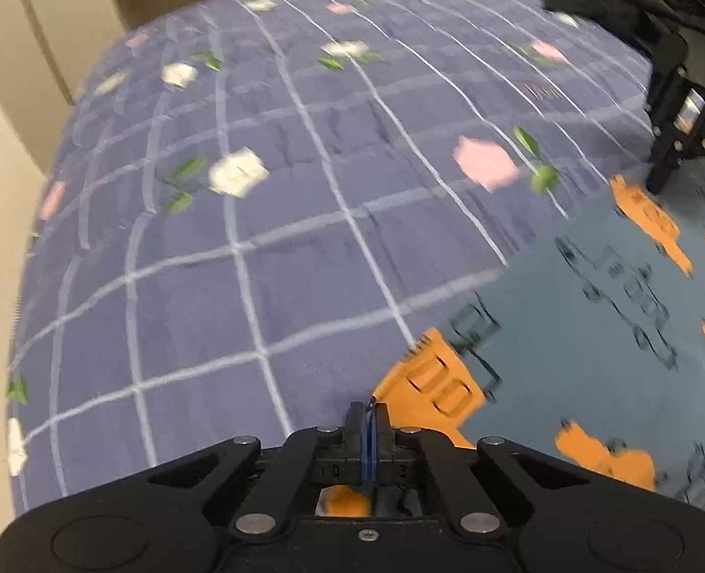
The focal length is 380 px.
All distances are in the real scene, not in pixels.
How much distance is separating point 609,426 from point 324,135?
275mm

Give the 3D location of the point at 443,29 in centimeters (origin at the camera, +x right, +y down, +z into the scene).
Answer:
(11.6, -35.1, 42.4)

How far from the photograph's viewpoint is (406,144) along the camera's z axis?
274 mm

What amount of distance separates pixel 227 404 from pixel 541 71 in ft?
1.501

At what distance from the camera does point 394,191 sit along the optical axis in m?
0.246

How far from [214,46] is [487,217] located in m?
0.444

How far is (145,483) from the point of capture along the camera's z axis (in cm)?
6.3

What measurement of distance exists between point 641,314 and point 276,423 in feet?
0.727

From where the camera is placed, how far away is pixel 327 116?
30.0 cm

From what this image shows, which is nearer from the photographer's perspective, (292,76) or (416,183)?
(416,183)

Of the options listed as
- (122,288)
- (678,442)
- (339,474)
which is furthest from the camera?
(122,288)

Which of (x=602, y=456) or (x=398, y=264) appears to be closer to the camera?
(x=602, y=456)

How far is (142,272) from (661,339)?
33.2cm

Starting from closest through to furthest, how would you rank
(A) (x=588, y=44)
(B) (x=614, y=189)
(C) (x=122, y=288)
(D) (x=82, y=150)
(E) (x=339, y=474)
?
(E) (x=339, y=474), (C) (x=122, y=288), (B) (x=614, y=189), (D) (x=82, y=150), (A) (x=588, y=44)

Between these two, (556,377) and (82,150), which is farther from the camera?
(82,150)

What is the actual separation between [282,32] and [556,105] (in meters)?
0.358

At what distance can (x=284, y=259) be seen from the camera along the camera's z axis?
0.725ft

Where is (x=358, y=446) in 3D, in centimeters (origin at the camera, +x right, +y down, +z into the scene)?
(0.2, 4.6, 10.5)

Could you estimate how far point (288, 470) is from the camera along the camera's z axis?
0.076m

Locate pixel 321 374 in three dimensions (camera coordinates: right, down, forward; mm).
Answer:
(-15, 42, 182)

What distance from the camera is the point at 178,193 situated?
0.862 feet

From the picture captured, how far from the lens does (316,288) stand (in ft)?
0.684

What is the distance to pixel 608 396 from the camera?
0.164 metres
